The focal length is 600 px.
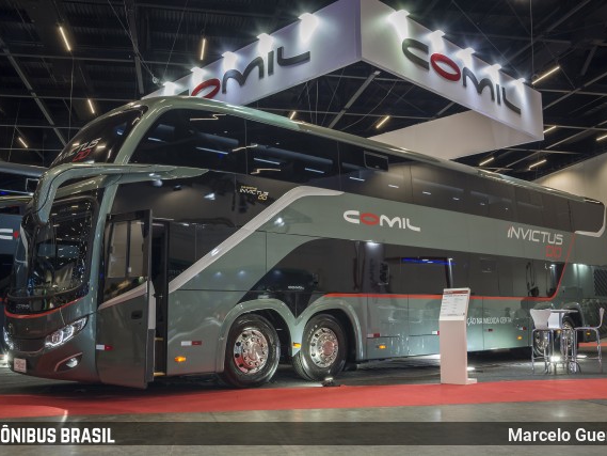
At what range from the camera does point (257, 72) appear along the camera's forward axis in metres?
9.58

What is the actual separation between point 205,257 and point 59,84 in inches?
476

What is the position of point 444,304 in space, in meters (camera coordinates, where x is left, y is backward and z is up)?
(-2.16, -9.25, -1.18)

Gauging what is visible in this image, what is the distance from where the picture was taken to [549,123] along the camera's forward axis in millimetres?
19733

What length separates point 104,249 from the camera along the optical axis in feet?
23.1

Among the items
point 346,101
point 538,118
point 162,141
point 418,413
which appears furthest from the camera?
point 346,101

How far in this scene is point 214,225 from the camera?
25.7ft

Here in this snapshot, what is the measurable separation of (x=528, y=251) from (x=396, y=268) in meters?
4.38

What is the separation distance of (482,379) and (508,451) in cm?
502

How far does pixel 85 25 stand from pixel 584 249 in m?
13.1

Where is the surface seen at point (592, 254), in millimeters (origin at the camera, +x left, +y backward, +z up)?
(-7266, -15237, -670)

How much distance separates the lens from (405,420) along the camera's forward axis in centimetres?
597

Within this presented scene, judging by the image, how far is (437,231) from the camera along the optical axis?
11.1 m

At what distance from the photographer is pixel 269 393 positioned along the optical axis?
25.8ft

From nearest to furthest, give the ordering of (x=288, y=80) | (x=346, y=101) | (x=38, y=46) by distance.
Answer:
(x=288, y=80), (x=38, y=46), (x=346, y=101)

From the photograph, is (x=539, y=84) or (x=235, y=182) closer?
(x=235, y=182)

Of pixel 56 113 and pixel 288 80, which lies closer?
pixel 288 80

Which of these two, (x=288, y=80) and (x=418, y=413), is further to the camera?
(x=288, y=80)

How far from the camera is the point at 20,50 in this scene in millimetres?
14197

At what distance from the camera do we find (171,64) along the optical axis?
15216 millimetres

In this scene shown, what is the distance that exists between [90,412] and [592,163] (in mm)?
23365

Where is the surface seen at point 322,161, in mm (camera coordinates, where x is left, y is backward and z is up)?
(-297, -9341, 1027)

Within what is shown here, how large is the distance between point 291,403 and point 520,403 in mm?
2683
